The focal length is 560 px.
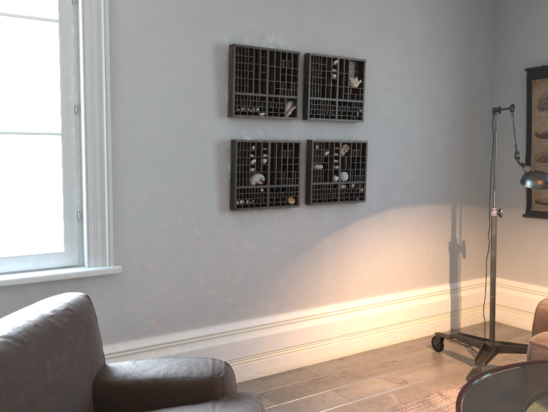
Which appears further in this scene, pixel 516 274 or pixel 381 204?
pixel 516 274

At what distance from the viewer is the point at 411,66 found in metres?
4.02

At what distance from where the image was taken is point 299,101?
3497mm

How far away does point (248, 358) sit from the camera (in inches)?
132

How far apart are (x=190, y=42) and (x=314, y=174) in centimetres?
111

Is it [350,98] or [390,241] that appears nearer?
[350,98]

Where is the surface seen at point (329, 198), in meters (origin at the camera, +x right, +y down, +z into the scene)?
(0.36, -0.05, 3.60)

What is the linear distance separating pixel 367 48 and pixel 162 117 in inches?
62.4

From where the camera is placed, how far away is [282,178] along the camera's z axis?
3386 millimetres

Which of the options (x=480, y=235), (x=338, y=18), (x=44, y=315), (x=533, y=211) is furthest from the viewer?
(x=480, y=235)

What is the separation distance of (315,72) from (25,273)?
2033 millimetres

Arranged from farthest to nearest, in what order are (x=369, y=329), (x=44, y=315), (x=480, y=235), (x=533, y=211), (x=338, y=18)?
1. (x=480, y=235)
2. (x=533, y=211)
3. (x=369, y=329)
4. (x=338, y=18)
5. (x=44, y=315)

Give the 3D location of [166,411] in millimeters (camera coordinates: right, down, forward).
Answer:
(-386, 735, 2003)

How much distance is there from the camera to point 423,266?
4.21 meters

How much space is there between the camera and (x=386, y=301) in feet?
13.1

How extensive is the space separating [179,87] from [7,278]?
4.32 ft

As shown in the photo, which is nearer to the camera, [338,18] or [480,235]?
[338,18]

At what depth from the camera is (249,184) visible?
10.7 feet

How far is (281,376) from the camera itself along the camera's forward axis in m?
3.43

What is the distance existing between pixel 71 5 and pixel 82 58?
0.89 ft

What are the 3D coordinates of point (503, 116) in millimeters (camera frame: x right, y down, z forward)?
(1841, -714, 4479)

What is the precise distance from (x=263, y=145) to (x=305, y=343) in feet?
4.28

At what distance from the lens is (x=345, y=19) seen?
3.66 meters
